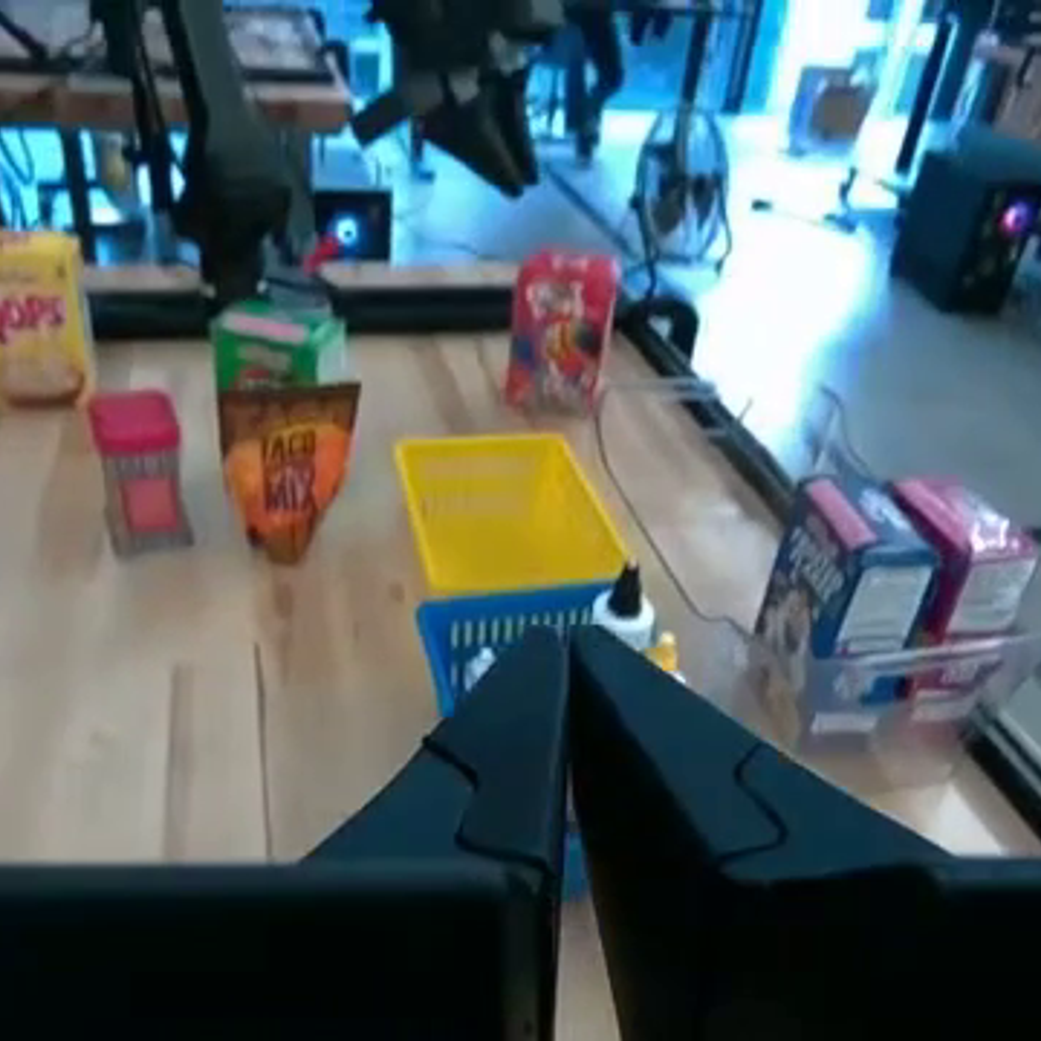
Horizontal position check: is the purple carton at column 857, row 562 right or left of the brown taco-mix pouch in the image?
right
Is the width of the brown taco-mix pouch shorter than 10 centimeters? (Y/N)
Y
